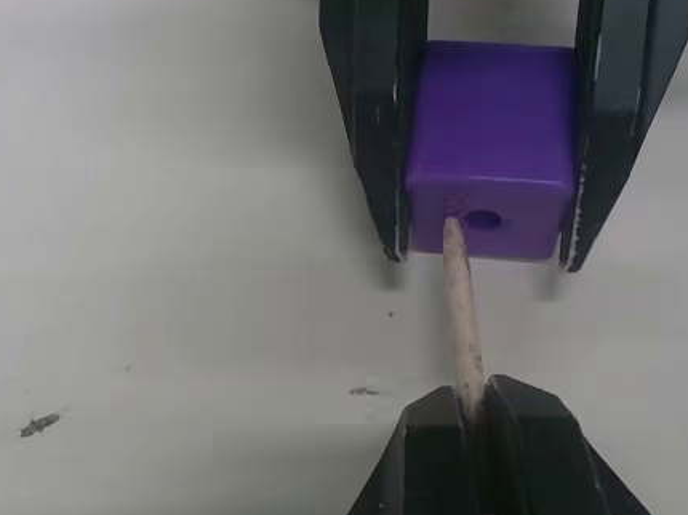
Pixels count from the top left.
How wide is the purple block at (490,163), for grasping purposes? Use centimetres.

2.7 cm.

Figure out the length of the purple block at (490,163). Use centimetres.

3.8 cm.

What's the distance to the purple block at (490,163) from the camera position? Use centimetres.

10.2 cm.

